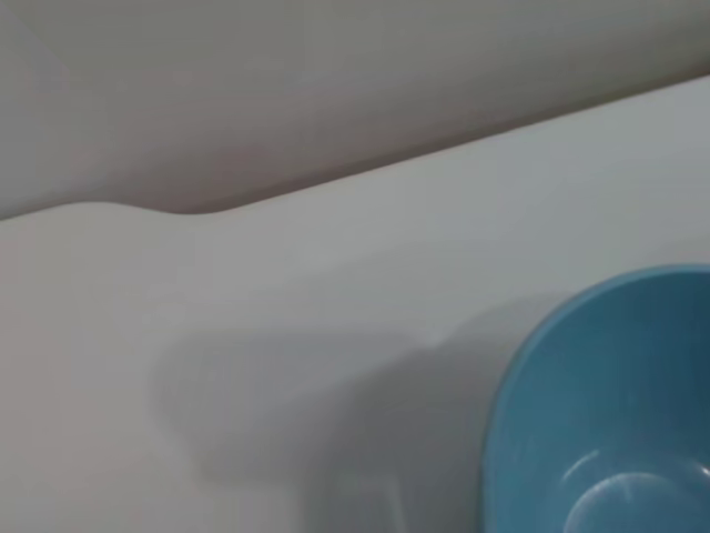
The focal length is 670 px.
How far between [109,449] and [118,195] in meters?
0.12

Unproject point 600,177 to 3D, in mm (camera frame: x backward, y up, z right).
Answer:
(-324, 44, 120)

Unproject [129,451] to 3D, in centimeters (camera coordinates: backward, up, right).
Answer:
(-23.9, -6.4, -7.7)

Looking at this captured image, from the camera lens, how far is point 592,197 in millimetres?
317

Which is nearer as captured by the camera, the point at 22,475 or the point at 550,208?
the point at 22,475

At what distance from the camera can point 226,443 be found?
0.24 metres

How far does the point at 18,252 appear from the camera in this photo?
0.910 feet

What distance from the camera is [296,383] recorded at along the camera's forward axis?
0.844 ft

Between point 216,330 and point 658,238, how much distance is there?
7.86 inches

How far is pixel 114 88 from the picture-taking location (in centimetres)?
25.4

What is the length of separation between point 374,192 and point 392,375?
8.9 cm

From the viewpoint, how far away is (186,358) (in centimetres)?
25.9

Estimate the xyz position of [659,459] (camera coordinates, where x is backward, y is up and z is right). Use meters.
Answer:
(-0.237, -0.066, 0.108)

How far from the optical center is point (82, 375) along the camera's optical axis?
253mm

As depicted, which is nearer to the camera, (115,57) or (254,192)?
(115,57)

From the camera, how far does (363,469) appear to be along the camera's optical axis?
24.2cm

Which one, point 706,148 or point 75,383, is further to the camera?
point 706,148

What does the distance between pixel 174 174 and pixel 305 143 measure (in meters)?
0.06

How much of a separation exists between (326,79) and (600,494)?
0.20 meters

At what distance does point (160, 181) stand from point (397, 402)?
145 mm

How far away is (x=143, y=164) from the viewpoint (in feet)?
0.96
